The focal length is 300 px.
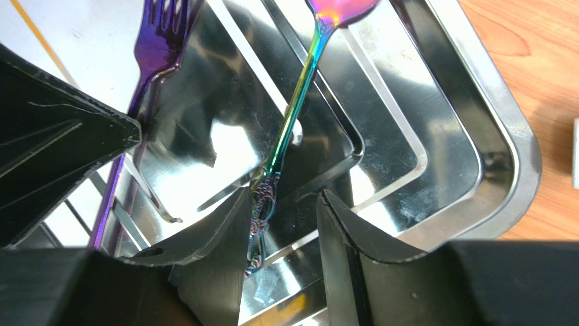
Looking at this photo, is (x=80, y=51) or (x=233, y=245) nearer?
(x=233, y=245)

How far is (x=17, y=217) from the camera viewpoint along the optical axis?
9.7cm

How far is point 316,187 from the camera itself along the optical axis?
15.5 cm

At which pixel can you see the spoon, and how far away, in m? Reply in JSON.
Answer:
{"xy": [302, 91], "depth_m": 0.148}

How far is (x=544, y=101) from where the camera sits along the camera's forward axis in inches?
5.63

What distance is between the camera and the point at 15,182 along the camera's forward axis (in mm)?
98

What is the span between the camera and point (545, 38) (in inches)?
5.47

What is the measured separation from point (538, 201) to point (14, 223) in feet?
0.721

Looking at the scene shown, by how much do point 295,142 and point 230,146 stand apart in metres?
0.033

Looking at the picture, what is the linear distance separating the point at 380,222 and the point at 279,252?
55mm

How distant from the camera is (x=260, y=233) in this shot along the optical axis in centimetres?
16.0

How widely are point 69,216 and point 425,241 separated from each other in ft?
0.639

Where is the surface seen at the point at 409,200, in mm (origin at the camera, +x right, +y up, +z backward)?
(61, -19, -153)

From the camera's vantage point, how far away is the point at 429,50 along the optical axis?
0.464ft

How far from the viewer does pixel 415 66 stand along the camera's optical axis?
0.469 ft

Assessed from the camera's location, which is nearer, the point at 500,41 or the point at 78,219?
the point at 500,41

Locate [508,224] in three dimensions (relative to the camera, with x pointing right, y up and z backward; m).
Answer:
(0.103, -0.029, -0.143)
